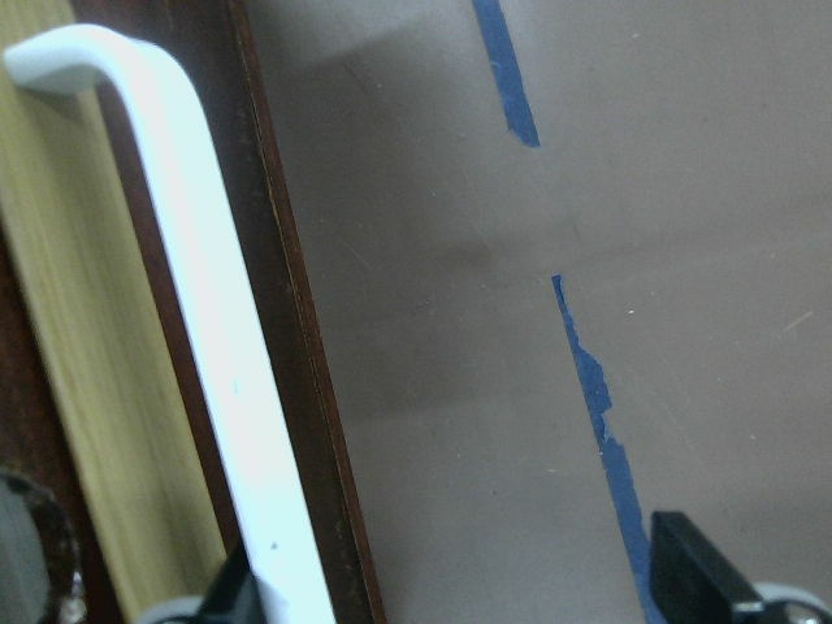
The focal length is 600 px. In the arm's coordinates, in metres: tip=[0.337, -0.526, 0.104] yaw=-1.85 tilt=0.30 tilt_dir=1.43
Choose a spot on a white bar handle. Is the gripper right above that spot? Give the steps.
White bar handle: pixel (65, 59)
Spot straight below the gripper: (521, 411)
Error right in the picture ≈ -0.072 m
Error up in the picture ≈ 0.116 m
Picture right, in the arm's axes = (cos(yaw), sin(yaw)) = (cos(-1.85), sin(-1.85)) = (-0.276, -0.961)
Picture up, in the arm's axes = (-sin(yaw), cos(yaw)) = (0.961, -0.276)
Move = error right × picture right + error up × picture up = -0.072 × (-0.276, -0.961) + 0.116 × (0.961, -0.276) = (0.131, 0.037) m
Target = tip + move = (0.337, -0.526) + (0.131, 0.037) = (0.468, -0.489) m
Length of the move = √(0.131² + 0.037²) = 0.136 m
Lined up (within 0.02 m)? 0.136 ≥ 0.02, so no
